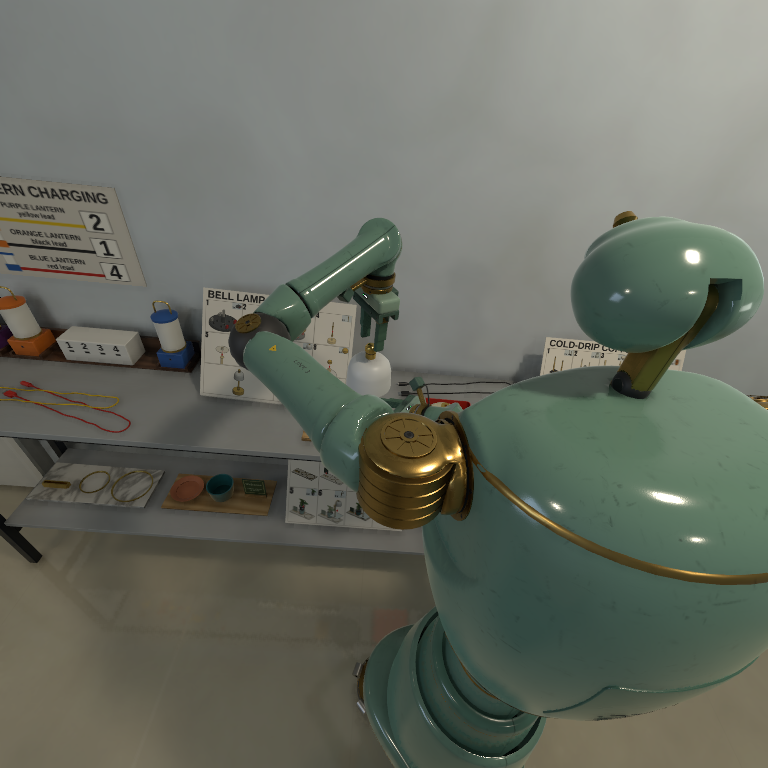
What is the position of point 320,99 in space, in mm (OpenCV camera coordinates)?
(-135, -603, 817)

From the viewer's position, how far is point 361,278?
2.252 feet

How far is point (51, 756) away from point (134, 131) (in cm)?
165.8

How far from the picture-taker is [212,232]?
1003mm

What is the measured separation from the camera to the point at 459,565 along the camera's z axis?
436mm

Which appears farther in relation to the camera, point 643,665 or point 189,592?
point 189,592

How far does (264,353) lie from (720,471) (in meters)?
0.505

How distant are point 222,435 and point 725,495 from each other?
3.218 ft

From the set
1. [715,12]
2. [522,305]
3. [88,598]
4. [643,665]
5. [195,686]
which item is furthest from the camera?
[88,598]

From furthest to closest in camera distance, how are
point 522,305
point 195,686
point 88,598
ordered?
point 88,598 > point 195,686 > point 522,305

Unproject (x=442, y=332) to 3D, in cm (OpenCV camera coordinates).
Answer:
(17.9, -15.7, 117.8)

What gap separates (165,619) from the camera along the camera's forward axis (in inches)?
53.14

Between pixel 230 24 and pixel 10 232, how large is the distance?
2.610 ft

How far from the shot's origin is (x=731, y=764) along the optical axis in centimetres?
118.5

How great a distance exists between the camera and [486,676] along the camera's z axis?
1.561 feet

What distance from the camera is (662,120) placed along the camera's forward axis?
823 millimetres

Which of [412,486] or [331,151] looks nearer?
[412,486]

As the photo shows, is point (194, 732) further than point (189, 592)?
No

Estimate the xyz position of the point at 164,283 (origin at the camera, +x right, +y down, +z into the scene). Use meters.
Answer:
(-0.626, -0.287, 1.100)

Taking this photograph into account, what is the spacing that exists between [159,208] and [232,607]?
1.322m

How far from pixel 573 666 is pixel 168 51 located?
1184mm

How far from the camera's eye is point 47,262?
106.7 cm

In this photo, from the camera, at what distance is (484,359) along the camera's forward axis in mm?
1238
